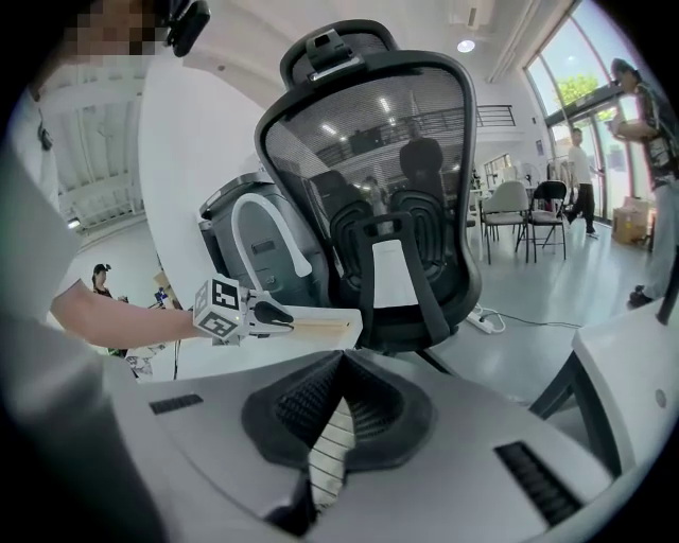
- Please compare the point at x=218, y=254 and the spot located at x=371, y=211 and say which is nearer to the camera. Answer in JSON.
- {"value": "spot located at x=371, y=211"}
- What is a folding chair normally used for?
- Sitting on
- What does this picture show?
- A wide-angle gripper view shows a mesh-backed office chair in a bright room, with a person's arm reaching in from the left and other people in the background.
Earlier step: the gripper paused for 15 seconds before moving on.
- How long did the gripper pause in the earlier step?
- The gripper paused for 15 seconds.
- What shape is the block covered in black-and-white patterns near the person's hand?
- It is shaped like a cube.
